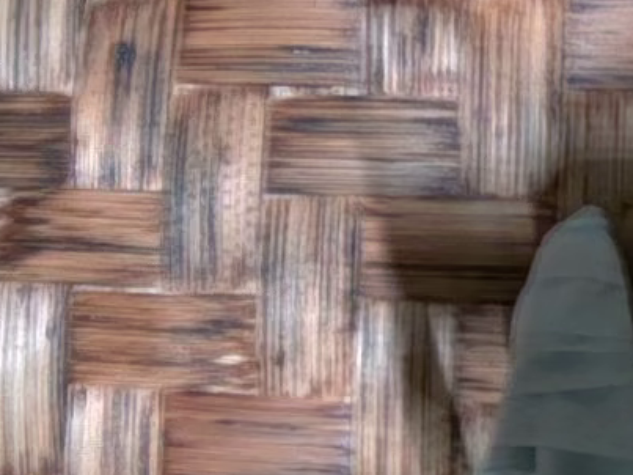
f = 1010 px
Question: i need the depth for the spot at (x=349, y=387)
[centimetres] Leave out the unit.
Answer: 12.9

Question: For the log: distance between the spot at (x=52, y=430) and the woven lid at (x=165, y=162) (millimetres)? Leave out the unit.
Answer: 37

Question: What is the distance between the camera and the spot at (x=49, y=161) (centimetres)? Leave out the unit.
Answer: 14.1

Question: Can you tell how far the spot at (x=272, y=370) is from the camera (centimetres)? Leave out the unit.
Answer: 13.2

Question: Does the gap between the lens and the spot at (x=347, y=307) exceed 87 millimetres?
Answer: Yes.

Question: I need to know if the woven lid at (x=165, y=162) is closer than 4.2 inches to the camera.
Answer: No.

